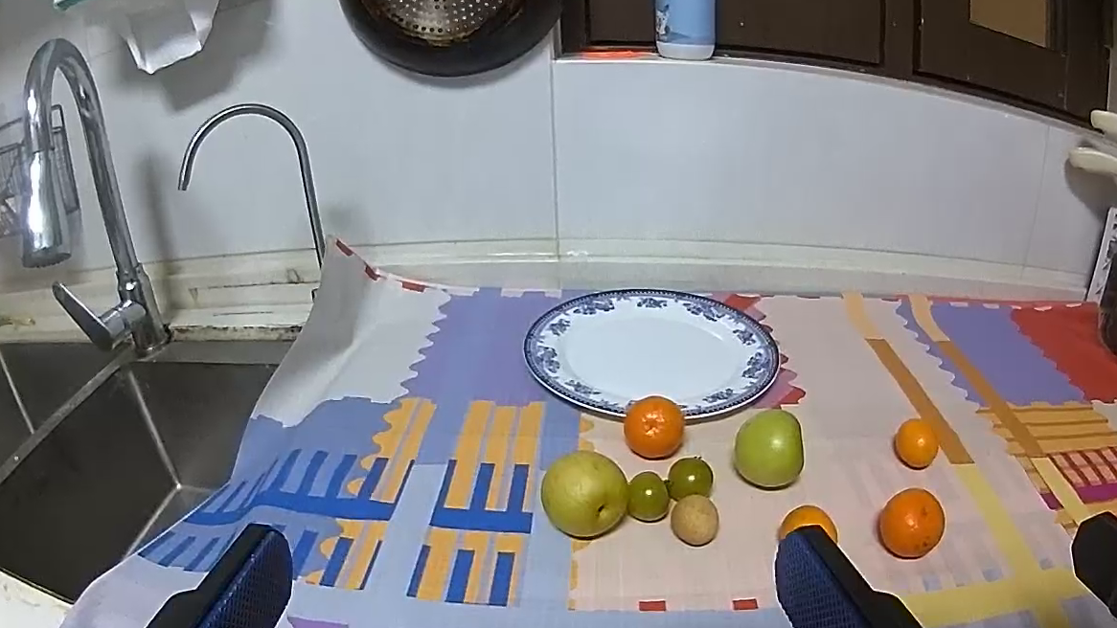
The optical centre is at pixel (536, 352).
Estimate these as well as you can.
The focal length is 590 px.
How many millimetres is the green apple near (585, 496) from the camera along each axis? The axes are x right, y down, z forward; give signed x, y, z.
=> (28, 72, 310)
